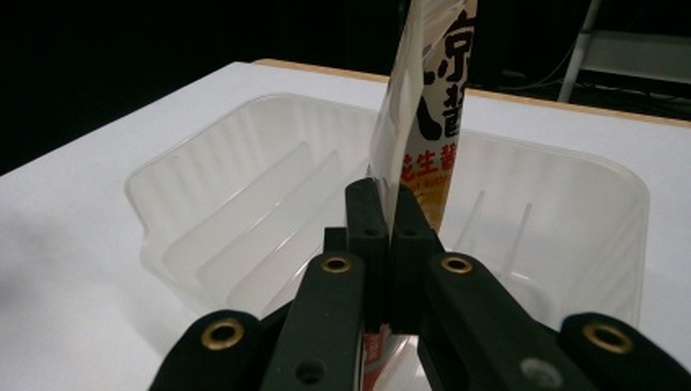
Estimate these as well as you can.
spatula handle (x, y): Not in the image
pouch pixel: (x=432, y=90)
